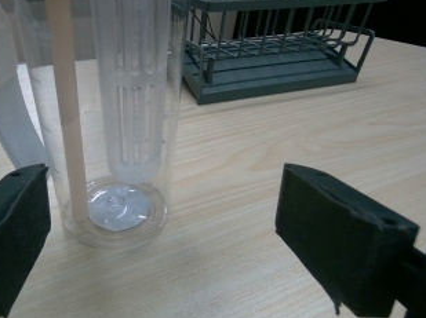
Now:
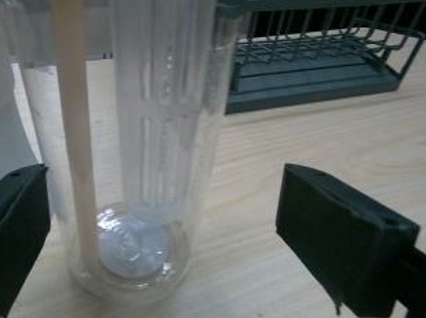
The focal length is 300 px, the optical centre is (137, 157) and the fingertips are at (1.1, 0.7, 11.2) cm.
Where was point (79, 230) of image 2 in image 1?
[71, 195]
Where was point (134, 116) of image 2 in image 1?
[112, 86]
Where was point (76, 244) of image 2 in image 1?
[69, 207]
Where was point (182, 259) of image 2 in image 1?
[159, 215]
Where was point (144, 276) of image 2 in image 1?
[127, 228]
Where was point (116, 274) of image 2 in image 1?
[103, 228]
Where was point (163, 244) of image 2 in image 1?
[143, 205]
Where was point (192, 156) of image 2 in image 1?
[160, 121]
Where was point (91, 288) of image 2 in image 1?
[82, 239]
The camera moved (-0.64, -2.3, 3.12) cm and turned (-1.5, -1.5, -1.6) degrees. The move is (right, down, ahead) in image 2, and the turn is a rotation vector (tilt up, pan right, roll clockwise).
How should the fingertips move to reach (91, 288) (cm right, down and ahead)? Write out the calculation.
Match in image 1: (82, 239)
Lens distortion: small
With the camera's turn undone = (82, 239) rotated by (1.5, 1.5, 1.6) degrees = (88, 229)
Disparity in y = 229 - 288 = -59 px
Pixels from centre = 229 - 157 = 72 px
Depth = (focal length × move down - pixels from centre × move ahead) / disparity = (300 × (-2.3) - 72 × 3.12) / (-59) = (-690 - 224.64) / (-59) = -914.64 / (-59) = 15.5 cm
Right of the camera = (x - centre x) × depth / focal length = (91 - 137) × 15.5 / 300 = -2.4 cm
Down from the camera = (y - centre y) × depth / focal length = (288 - 157) × 15.5 / 300 = 6.8 cm
Offset = (right, down, depth) - fingertips = (-2.4, 6.8, 15.5) - (1.1, 0.7, 11.2) = (-3.5, 6.1, 4.3) cm
Between the fingers? no
